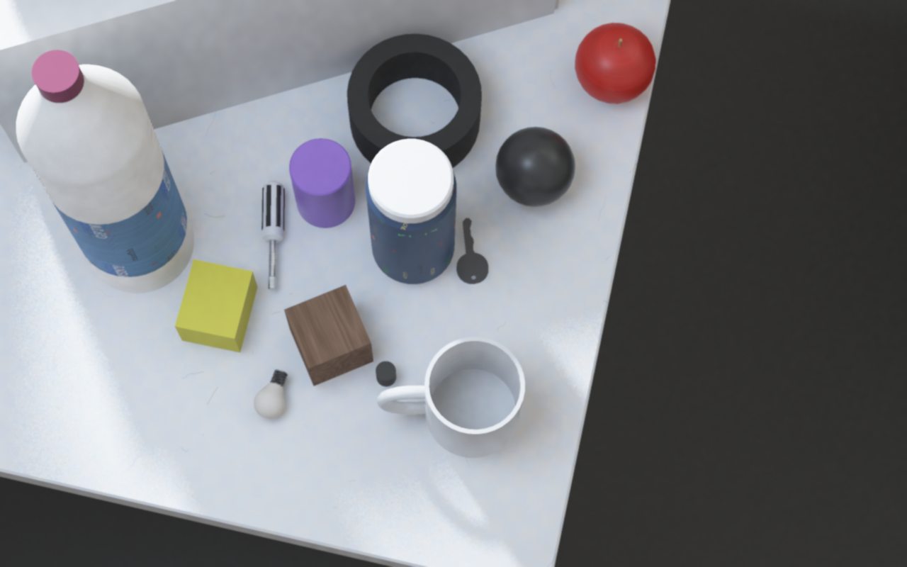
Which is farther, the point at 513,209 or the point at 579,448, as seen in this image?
the point at 579,448

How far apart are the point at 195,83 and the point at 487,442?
0.38 metres

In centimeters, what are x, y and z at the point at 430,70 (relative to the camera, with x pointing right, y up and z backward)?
(-1.9, 17.9, -133.7)

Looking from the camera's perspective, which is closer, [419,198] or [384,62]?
[419,198]

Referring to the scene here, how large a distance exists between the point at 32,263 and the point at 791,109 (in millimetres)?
1157

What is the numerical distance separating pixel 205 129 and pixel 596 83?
0.33m

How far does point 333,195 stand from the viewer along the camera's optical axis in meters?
1.25

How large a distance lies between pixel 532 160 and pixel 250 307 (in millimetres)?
255

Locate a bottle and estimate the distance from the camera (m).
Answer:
(105, 172), 1.070 m

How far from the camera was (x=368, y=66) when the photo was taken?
1306mm

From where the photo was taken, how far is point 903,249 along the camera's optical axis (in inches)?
80.77

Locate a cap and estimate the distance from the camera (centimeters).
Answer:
(385, 373), 125.2 centimeters

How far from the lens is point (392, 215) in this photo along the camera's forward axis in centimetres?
116.1

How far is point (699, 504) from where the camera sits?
1.94 meters

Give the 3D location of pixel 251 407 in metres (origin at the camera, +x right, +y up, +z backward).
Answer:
(-0.160, -0.098, -1.261)

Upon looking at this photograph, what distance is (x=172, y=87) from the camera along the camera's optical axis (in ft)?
4.20

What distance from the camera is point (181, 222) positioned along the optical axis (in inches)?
48.86

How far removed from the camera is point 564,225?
1314mm
